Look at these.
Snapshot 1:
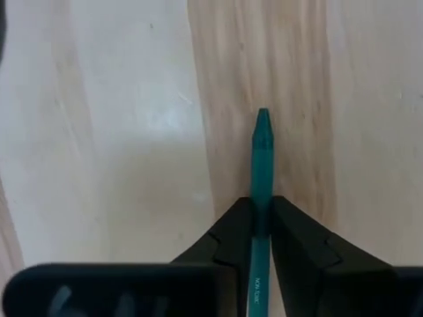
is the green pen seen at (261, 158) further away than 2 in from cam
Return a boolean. True
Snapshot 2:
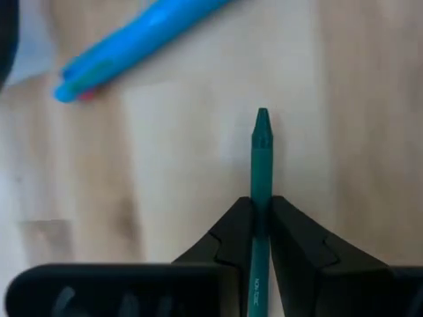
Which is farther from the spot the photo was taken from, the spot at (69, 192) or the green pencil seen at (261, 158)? The spot at (69, 192)
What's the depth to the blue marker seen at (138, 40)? Approximately 4.6 in
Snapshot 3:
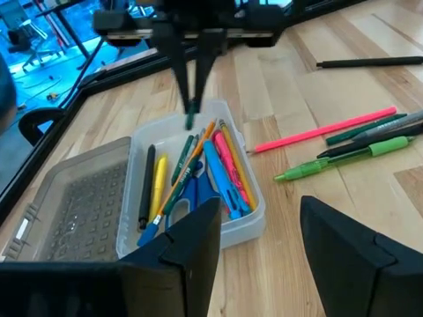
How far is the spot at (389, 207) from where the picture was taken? Approximately 8.8 in
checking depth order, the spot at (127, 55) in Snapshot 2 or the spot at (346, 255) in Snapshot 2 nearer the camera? The spot at (346, 255) in Snapshot 2
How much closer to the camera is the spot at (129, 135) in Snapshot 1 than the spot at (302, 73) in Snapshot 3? 12.7 in
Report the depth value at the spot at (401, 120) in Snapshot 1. Approximately 3.5 in
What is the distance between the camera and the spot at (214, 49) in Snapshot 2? Approximately 4.6 in
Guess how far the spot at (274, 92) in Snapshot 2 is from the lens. Approximately 4.2 in
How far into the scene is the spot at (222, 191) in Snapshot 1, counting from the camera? Approximately 4.1 in
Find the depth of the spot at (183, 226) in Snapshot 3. Approximately 3.1 in
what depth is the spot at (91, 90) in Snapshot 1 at Approximately 4.2 in
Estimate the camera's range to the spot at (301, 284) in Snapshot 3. Approximately 8.2 in
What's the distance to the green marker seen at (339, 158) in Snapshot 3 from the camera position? Approximately 10.9 in
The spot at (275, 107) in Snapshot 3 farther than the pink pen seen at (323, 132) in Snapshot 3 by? Approximately 2.9 in
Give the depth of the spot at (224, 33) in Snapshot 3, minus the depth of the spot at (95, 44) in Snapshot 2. 5.8 in
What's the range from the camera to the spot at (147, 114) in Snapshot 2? Approximately 5.1 in
